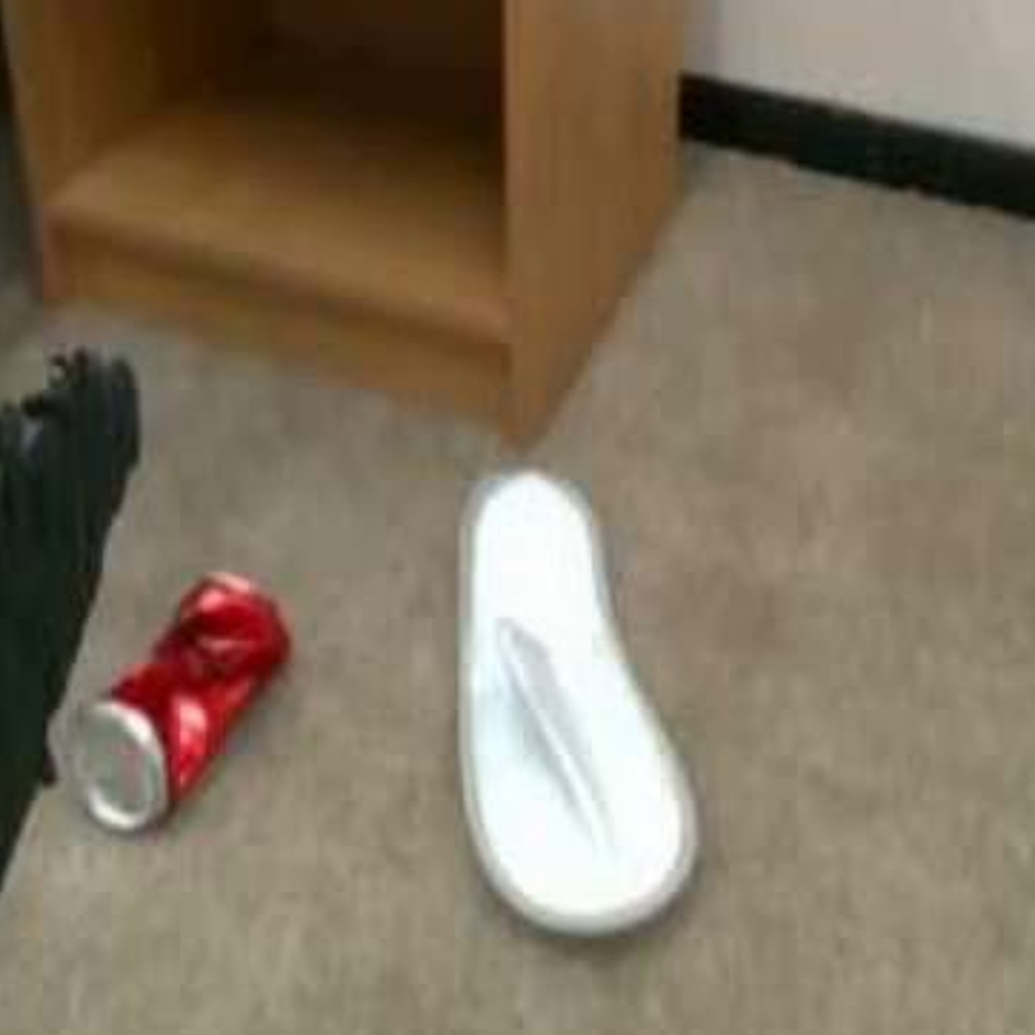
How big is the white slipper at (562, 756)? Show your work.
True span ≈ 25.4 cm
Endpoints: (474, 492), (620, 931)
Apparent span = √((620 - 474)² + (931 - 492)²) = 463 px
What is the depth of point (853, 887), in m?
0.671
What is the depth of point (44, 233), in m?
0.998
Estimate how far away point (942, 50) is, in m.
1.110
